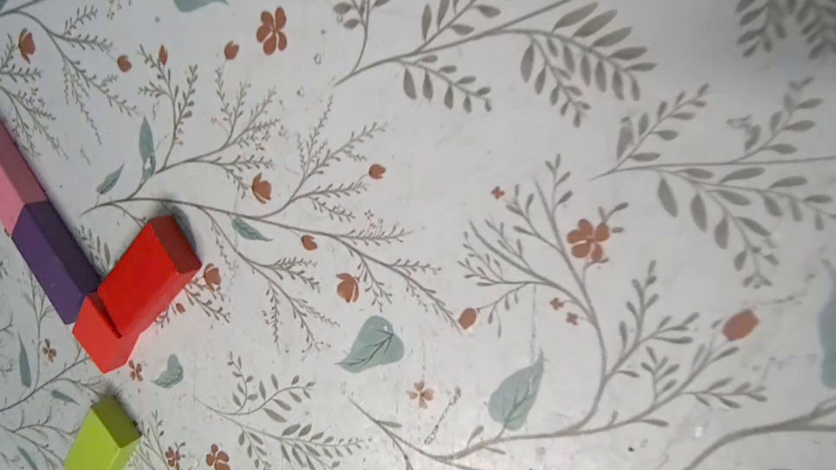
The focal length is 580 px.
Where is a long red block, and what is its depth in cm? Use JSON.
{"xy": [158, 263], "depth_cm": 27.4}
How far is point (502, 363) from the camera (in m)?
0.211
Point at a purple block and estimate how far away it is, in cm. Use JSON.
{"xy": [48, 246], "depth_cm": 31.8}
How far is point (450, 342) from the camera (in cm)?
22.1
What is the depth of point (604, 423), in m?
0.196
